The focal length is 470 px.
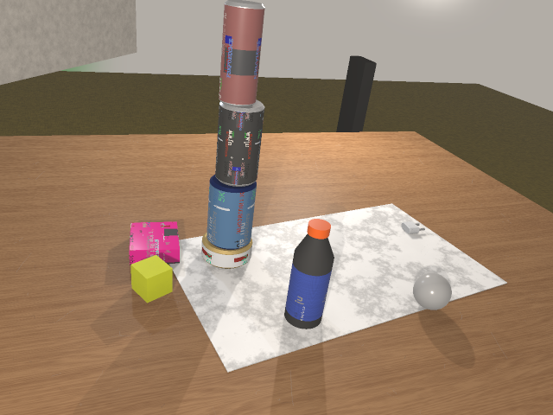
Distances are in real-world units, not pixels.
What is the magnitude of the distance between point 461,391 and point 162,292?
0.43 metres

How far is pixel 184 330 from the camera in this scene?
2.072 feet

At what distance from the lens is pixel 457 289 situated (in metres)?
0.79

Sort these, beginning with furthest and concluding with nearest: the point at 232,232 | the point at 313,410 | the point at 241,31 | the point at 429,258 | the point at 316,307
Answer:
the point at 429,258
the point at 232,232
the point at 316,307
the point at 241,31
the point at 313,410

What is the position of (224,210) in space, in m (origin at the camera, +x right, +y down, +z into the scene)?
(-0.080, 0.005, 0.714)

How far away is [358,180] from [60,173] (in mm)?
686

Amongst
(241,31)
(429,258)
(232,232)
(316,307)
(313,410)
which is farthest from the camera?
(429,258)

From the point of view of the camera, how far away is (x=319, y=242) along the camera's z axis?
1.997 ft

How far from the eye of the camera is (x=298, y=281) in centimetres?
63.0

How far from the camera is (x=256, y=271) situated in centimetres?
76.9

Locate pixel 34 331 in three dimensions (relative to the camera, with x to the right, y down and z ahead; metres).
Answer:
(-0.313, 0.161, 0.598)

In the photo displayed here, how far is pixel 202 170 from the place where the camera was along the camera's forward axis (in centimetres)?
109.8

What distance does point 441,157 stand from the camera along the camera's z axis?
1369mm

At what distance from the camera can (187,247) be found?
806 mm

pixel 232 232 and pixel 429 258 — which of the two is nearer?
pixel 232 232

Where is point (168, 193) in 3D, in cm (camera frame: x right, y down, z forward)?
(-22.7, -3.0, 97.8)

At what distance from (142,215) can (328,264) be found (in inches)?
16.75

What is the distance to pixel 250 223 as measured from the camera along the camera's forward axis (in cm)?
74.7

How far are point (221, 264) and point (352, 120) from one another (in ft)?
5.75

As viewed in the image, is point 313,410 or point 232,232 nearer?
point 313,410

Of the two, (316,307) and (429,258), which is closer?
(316,307)

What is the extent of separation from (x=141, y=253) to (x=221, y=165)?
0.637 feet

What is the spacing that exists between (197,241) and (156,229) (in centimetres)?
7.6
